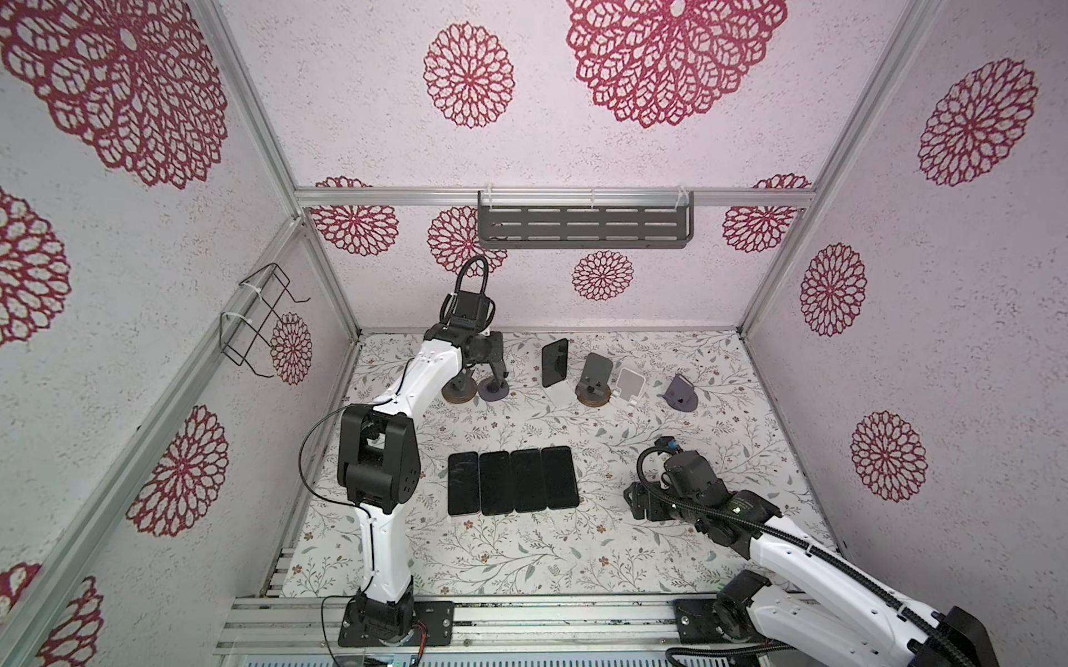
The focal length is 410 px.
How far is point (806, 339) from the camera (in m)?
1.024
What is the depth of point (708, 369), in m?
1.152
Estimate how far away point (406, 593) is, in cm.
66.7
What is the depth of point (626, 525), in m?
0.874
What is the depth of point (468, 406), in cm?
106.9
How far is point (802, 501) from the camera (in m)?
0.905
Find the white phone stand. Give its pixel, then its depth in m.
(563, 397), 1.085 m
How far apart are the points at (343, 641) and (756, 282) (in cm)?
128.2
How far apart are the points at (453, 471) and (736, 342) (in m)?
0.886
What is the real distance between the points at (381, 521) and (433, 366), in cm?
22.9
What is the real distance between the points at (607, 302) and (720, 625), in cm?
82.5
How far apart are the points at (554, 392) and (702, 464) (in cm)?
50.9
